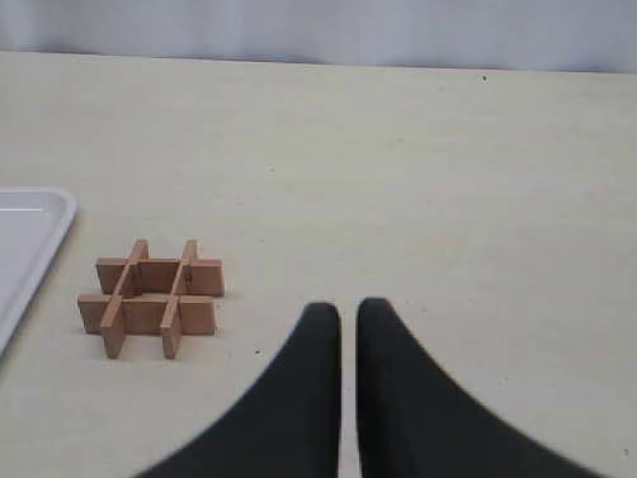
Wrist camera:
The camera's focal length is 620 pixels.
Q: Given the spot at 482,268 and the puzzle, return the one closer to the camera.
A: The puzzle.
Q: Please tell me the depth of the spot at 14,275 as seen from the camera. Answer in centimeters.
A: 40.3 centimeters.
